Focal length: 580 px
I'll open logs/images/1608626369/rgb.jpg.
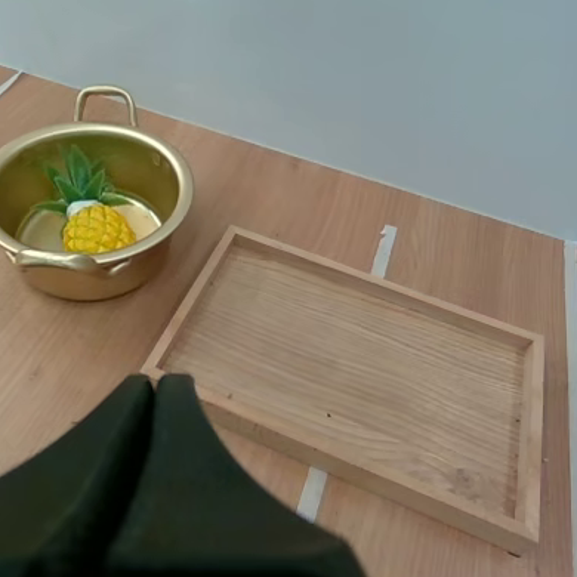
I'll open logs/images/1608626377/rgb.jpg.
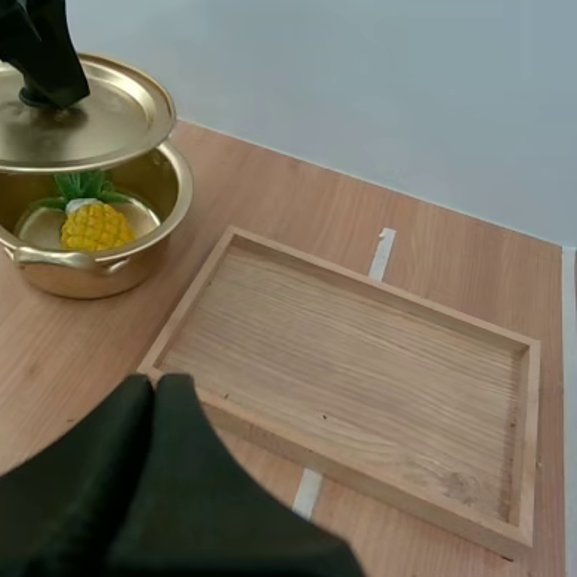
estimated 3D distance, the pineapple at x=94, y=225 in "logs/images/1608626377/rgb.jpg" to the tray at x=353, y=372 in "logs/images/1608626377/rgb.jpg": 21.9 centimetres
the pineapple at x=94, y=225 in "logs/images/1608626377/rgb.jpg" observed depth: 43.0 centimetres
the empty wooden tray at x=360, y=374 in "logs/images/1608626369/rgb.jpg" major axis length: 26.0 centimetres
